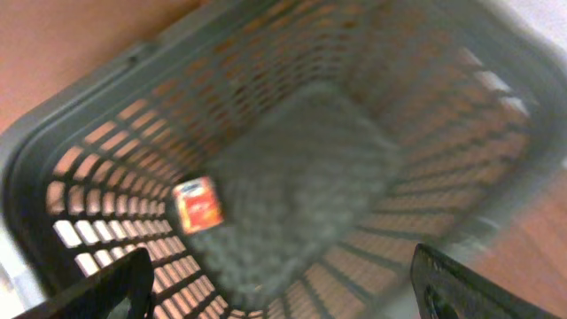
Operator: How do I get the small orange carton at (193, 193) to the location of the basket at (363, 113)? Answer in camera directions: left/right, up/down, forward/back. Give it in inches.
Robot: 11 inches right / 5 inches up / 2 inches forward
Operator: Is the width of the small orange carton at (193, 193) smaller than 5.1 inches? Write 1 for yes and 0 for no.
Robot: 1
